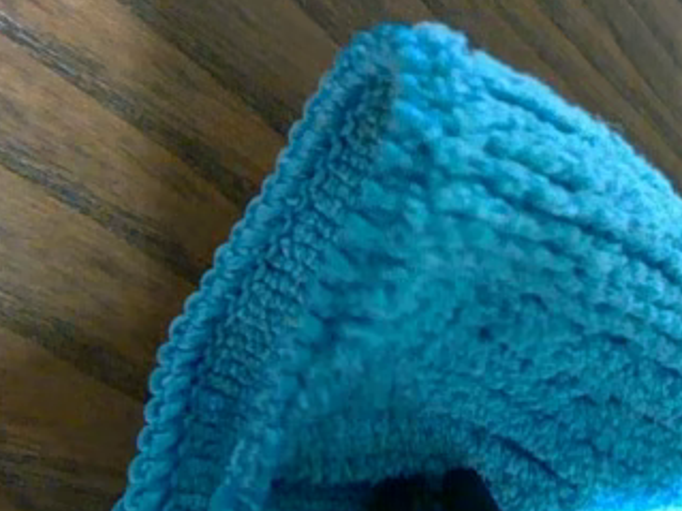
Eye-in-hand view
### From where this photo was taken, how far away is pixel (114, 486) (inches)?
Roughly 3.3 in

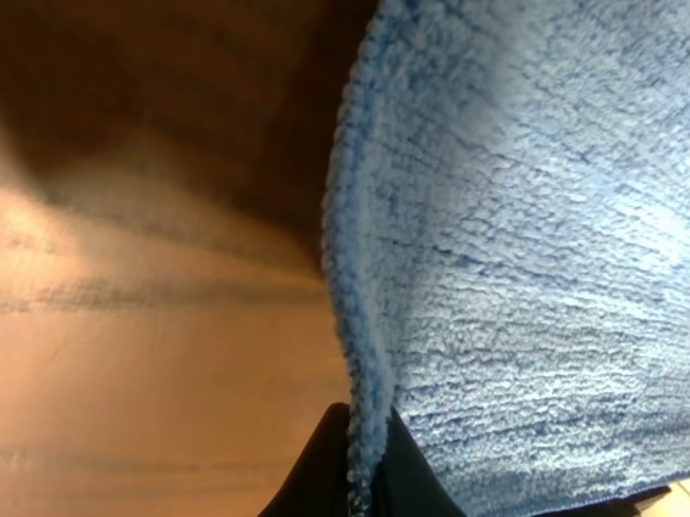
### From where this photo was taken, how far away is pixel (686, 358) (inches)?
Roughly 7.5 in

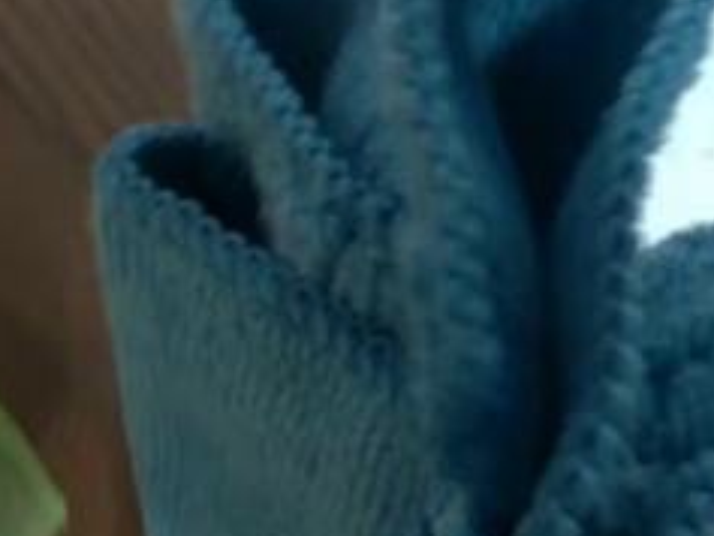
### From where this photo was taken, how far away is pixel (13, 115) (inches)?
Roughly 9.2 in

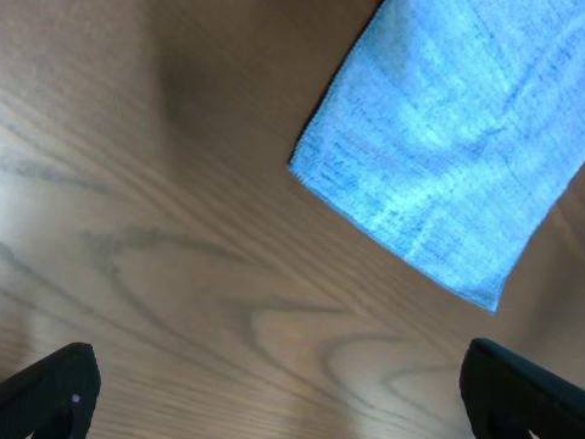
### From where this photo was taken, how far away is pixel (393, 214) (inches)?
Roughly 13.0 in

